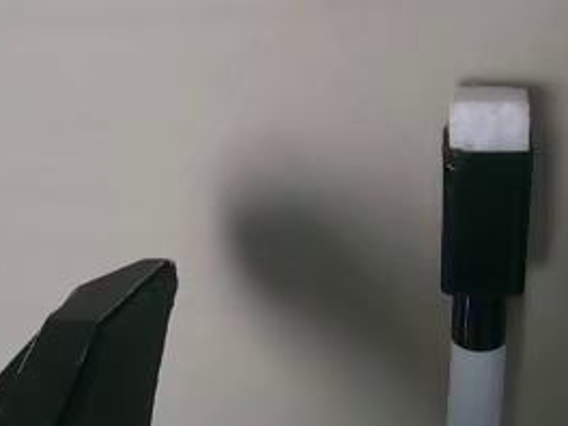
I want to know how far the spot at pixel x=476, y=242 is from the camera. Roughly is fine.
12 cm
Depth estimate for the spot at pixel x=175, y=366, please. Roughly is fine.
15 cm
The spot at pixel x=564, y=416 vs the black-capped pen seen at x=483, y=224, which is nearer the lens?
the black-capped pen seen at x=483, y=224
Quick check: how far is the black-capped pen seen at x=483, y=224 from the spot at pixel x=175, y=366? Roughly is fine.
6 cm
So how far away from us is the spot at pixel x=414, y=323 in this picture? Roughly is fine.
14 cm
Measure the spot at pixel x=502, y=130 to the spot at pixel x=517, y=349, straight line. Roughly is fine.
4 cm
